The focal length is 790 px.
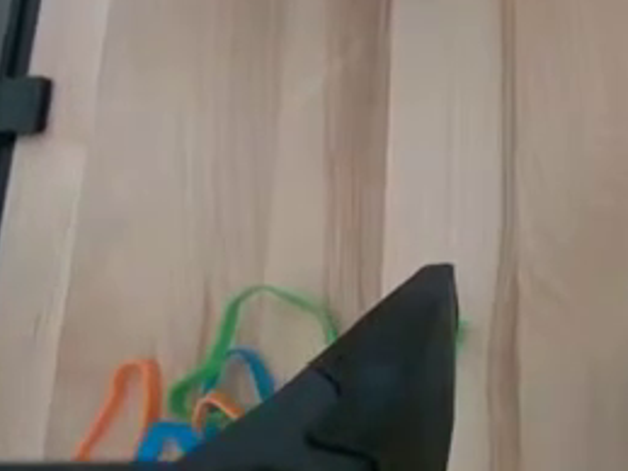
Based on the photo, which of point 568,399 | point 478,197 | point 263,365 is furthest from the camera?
point 263,365

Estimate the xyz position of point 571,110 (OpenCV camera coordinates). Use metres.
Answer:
(0.082, -0.040, 0.239)

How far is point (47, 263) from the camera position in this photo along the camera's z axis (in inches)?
13.72

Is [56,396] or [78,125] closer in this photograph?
[56,396]

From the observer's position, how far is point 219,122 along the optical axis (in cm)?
31.6

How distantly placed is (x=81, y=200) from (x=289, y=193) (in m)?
0.100

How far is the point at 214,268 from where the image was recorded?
30.3 cm

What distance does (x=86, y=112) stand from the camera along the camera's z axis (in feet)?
1.167

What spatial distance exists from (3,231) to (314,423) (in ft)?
1.073

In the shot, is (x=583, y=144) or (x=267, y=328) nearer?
(x=583, y=144)

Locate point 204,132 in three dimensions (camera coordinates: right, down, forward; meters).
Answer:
(-0.041, -0.041, 0.319)

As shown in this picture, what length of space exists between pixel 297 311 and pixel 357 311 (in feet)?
0.077

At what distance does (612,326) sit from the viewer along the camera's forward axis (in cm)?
22.1

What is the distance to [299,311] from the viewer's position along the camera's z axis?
0.916 feet

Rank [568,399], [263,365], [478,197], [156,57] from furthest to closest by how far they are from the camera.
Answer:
[156,57]
[263,365]
[478,197]
[568,399]

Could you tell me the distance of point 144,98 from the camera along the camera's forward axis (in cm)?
34.0

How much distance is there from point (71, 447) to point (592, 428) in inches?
7.71

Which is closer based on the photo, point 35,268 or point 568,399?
point 568,399

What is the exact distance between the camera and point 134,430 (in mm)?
305

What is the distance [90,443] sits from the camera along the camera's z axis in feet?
1.031

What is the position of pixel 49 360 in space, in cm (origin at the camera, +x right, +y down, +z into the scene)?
(-9.9, 4.7, 33.7)

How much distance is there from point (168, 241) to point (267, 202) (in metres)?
0.045

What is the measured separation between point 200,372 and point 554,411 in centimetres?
12.6
